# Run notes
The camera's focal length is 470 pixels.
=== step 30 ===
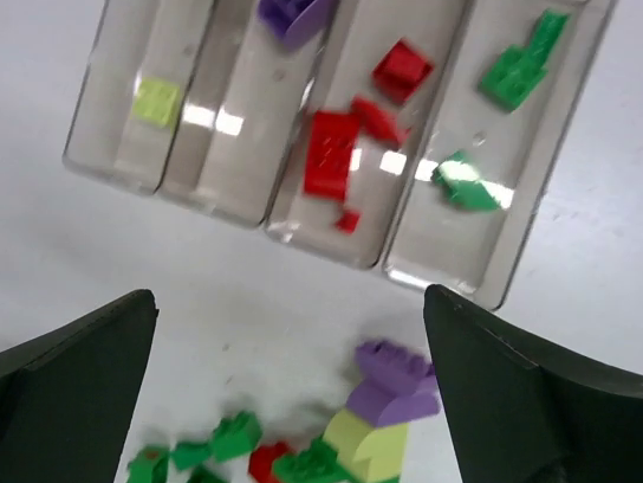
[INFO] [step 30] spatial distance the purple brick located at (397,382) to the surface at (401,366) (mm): 10
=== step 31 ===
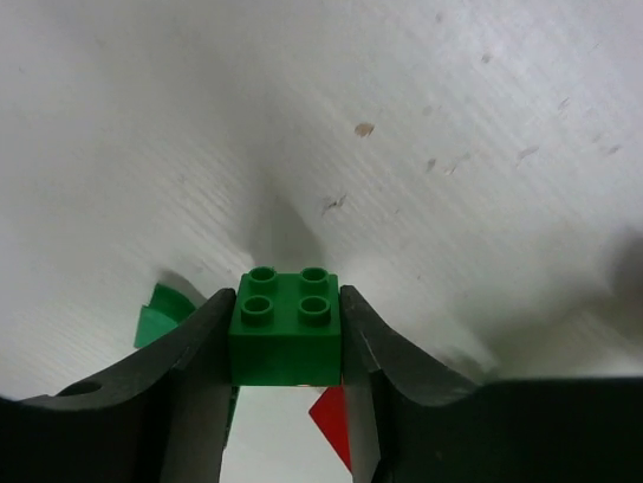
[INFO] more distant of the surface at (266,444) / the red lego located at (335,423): surface at (266,444)
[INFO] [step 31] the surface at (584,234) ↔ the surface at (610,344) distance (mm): 52
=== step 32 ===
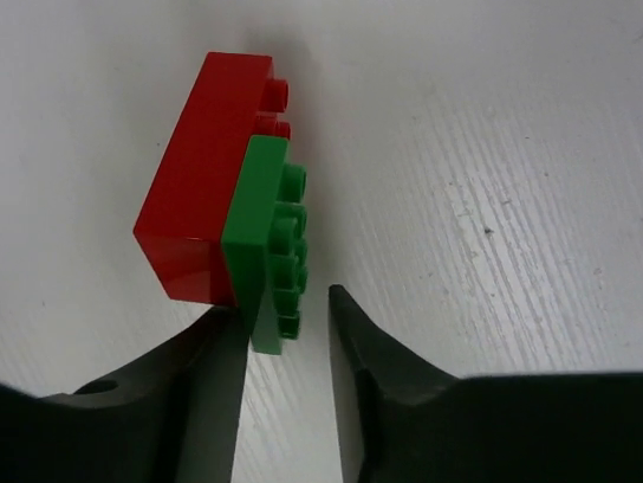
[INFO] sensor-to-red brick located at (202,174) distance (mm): 106
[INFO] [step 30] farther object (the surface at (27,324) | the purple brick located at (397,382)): surface at (27,324)
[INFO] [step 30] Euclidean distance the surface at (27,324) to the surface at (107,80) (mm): 226
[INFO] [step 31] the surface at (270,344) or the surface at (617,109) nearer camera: surface at (270,344)
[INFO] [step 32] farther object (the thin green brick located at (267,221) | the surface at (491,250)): surface at (491,250)
